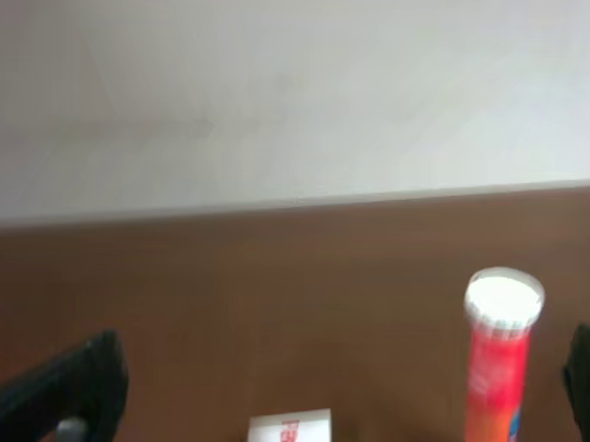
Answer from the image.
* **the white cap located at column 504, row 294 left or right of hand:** Right
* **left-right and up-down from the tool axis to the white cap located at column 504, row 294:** 2.9 inches right / 2.7 inches down
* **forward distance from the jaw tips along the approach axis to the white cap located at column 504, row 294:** 4.1 inches
